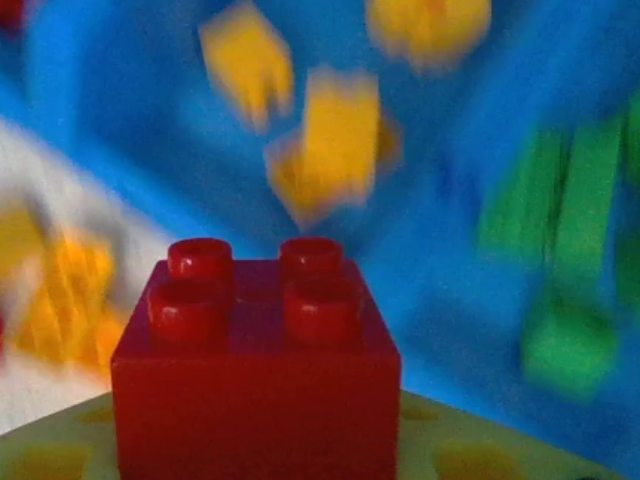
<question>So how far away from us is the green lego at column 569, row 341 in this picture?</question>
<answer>Somewhere near 255 mm.</answer>
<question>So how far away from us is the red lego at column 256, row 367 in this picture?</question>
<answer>Somewhere near 61 mm.</answer>
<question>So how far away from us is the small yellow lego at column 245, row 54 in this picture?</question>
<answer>Somewhere near 293 mm.</answer>
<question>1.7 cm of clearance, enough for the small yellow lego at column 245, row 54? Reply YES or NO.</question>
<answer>NO.</answer>
